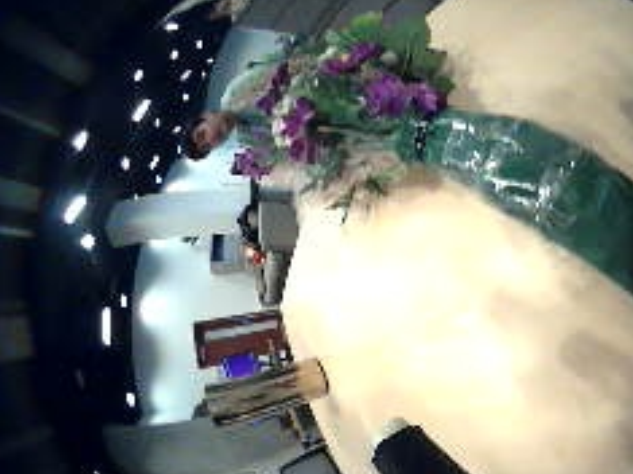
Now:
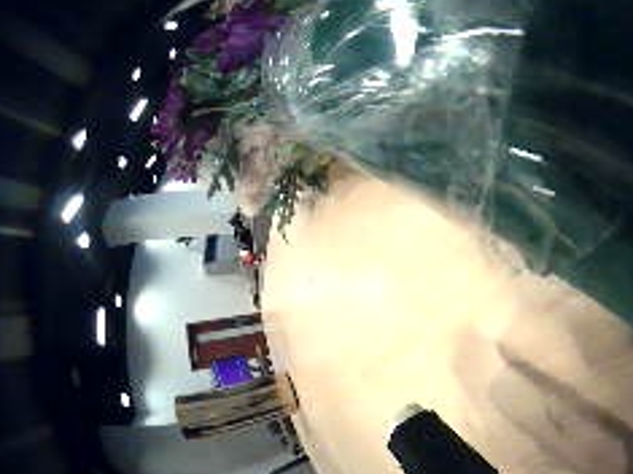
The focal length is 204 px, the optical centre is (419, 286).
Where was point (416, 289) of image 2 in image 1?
[473, 266]
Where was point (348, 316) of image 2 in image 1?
[410, 291]
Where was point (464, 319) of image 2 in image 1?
[507, 281]
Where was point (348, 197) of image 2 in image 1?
[411, 203]
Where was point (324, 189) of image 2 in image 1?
[381, 194]
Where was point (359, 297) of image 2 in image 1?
[423, 276]
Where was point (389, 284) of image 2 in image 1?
[451, 264]
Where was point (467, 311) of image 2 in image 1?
[508, 276]
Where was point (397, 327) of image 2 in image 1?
[457, 292]
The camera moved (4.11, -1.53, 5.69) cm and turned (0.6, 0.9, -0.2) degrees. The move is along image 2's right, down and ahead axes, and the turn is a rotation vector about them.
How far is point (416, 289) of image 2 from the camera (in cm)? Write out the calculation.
In image 1: (473, 266)
Lens distortion: small
Corrected for the turn = (473, 266) rotated by (-0.6, -0.9, 0.2) degrees = (470, 268)
Disparity in x = 470 - 416 = 54 px
Pixels from centre = 470 - 419 = 51 px
Depth = (focal length · move right - pixels from centre · move ahead) / disparity = (204 · 4.11 - 51 · 5.69) / 54 = (838.44 - 290.19) / 54 = 548.25 / 54 = 10.2 cm
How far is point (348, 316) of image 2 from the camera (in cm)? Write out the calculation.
In image 1: (410, 291)
Lens distortion: small
Corrected for the turn = (410, 291) rotated by (-0.6, -0.9, 0.2) degrees = (407, 293)
Disparity in x = 407 - 348 = 59 px
Pixels from centre = 407 - 419 = -12 px
Depth = (focal length · move right - pixels from centre · move ahead) / disparity = (204 · 4.11 - (-12) · 5.69) / 59 = (838.44 - (-68.28)) / 59 = 906.72 / 59 = 15.4 cm
